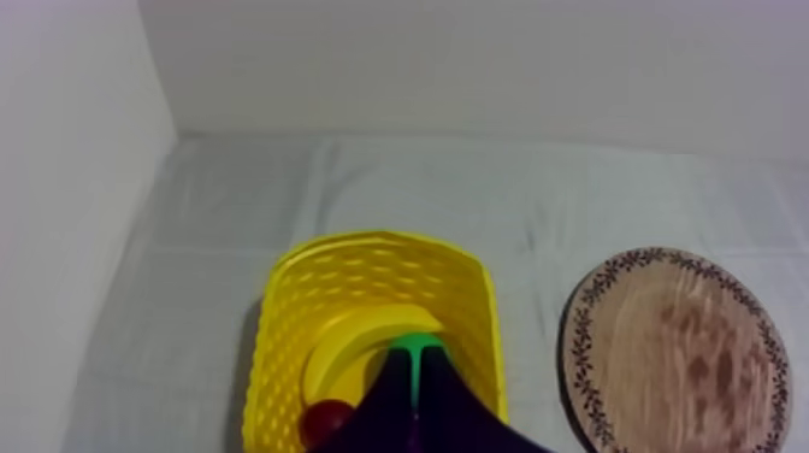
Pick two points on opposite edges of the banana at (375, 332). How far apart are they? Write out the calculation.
Physical size ≈ 12.9 cm
Edge pixels: (304, 374), (419, 307)
Apparent size = √((419 − 304)² + (374 − 307)²) = 133 px
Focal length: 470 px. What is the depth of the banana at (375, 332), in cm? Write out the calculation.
Distance = focal length × physical size / apparent size = 470 × 12.9 / 133 = 45.6 cm
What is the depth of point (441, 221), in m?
0.548
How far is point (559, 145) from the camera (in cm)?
63.5
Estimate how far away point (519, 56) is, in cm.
54.2
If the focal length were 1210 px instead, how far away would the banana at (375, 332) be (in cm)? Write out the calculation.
Distance = focal length × physical size / apparent size = 1210 × 12.9 / 133 = 117.4 cm
